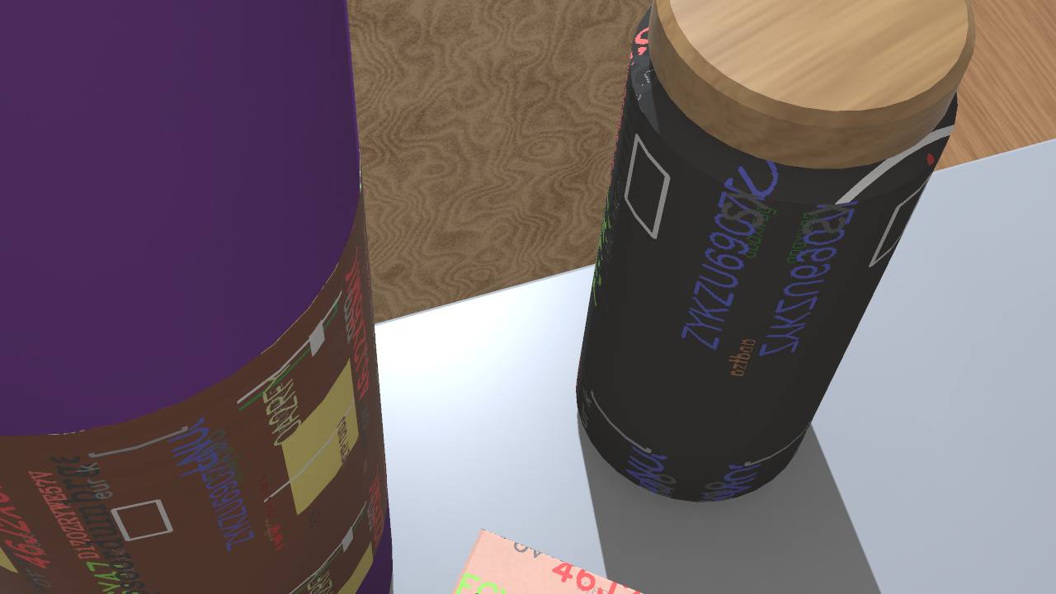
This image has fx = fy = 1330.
farther from viewpoint pixel [981, 2] vs pixel [149, 573] = pixel [981, 2]
camera depth of the jar @ [754, 223] (centimeters) = 24.5
depth at pixel [298, 419] (centimeters) = 21.2
pixel [121, 90] z distance from camera (centimeters) = 13.5
further back: pixel [728, 409] or pixel [341, 377] = pixel [728, 409]
pixel [328, 314] distance from lens (centimeters) = 20.2
